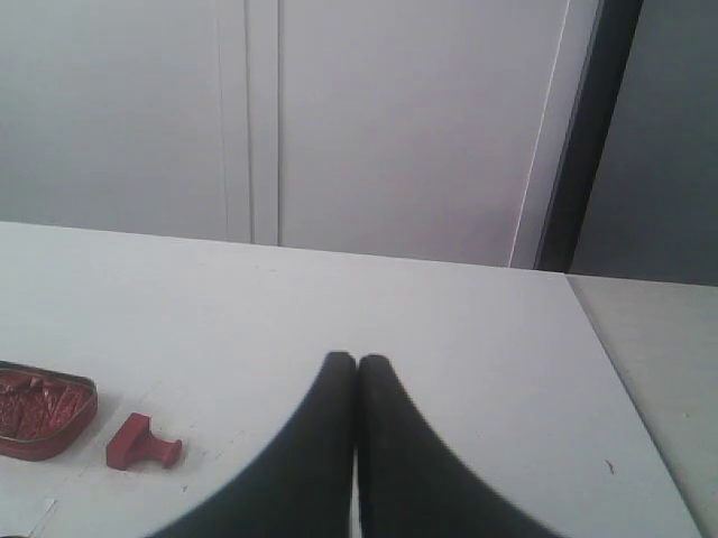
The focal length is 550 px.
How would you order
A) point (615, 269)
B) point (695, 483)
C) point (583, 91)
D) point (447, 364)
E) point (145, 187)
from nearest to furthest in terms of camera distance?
point (695, 483)
point (447, 364)
point (583, 91)
point (615, 269)
point (145, 187)

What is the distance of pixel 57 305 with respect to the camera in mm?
688

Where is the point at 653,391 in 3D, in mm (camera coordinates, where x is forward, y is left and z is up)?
(605, -321, -158)

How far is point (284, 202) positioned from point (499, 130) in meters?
0.42

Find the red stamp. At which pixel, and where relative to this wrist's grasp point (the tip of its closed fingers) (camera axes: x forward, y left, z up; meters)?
(141, 445), offset (0.364, 0.186, -0.141)

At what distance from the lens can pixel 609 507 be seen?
0.46 m

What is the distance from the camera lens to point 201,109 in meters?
1.02

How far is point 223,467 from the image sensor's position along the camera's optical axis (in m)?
0.48

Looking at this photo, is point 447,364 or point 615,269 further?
point 615,269

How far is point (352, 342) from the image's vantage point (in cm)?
64.9

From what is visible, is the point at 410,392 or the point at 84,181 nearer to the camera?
the point at 410,392

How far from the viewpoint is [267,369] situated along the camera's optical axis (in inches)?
23.56

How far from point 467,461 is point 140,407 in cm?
31.3

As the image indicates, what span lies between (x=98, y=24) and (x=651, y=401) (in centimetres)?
103.0

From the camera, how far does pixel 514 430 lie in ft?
1.76

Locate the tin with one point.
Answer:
(43,411)

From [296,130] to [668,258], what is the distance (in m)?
0.70

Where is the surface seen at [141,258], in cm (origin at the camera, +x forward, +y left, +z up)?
(80.7, 31.2, -1.8)

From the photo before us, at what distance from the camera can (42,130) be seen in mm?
1093
